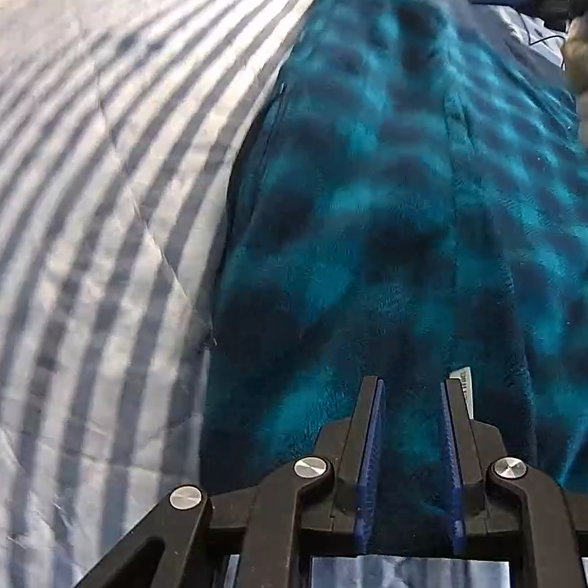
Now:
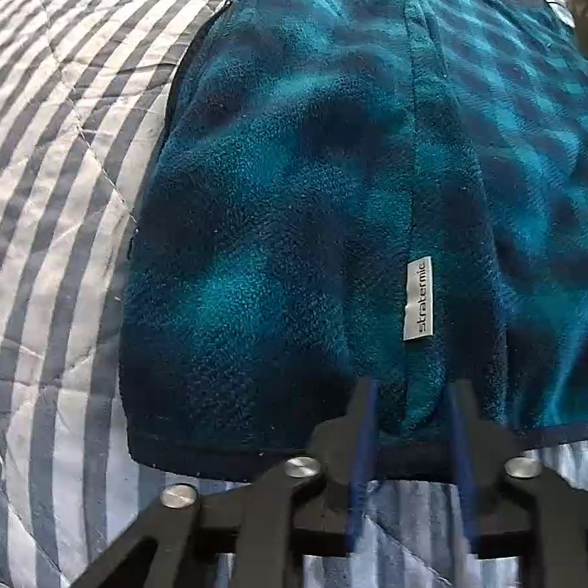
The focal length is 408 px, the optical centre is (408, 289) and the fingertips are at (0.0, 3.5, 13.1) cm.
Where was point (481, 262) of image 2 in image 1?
[513, 370]
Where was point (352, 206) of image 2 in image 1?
[403, 322]
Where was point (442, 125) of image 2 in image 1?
[479, 236]
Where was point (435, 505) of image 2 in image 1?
[455, 570]
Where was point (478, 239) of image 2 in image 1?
[510, 347]
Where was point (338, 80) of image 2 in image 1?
[392, 196]
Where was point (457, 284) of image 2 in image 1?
[492, 390]
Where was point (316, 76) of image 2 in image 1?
[370, 190]
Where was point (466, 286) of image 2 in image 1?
[501, 391]
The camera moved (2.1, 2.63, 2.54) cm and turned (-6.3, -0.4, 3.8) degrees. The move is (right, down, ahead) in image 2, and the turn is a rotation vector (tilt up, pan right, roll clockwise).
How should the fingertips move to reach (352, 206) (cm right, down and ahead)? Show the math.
In image 1: (403, 322)
Lens distortion: small
Without the rotation = (403, 322) rotated by (6.3, 0.4, -3.8) degrees = (407, 277)
Shift in y = 277 - 206 = 71 px
Pixels from centre = 277 - 289 = -12 px
Depth = (focal length * move down - pixels from centre * move ahead) / shift = (408 * 2.63 - (-12) * 2.54) / 71 = (1073.04 - (-30.48)) / 71 = 1103.52 / 71 = 15.5 cm
Right of the camera = (x - centre x) * depth / focal length = (352 - 408) * 15.5 / 408 = -2.1 cm
Down from the camera = (y - centre y) * depth / focal length = (206 - 289) * 15.5 / 408 = -3.2 cm
From the fingertips = (right, down, depth) - fingertips = (-2.1, -3.2, 15.5) - (0.0, 3.5, 13.1) = (-2.1, -6.7, 2.4) cm
Between the fingers? no
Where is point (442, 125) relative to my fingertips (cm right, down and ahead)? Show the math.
In image 1: (479, 236)
Lens distortion: too large to triangulate
Estimated depth ≈ 18.6 cm
Right of the camera ≈ 1.6 cm
Down from the camera ≈ -7.9 cm
From the fingertips = (right, down, depth) - fingertips = (1.6, -7.9, 18.6) - (0.0, 3.5, 13.1) = (1.6, -11.4, 5.5) cm
Between the fingers? no
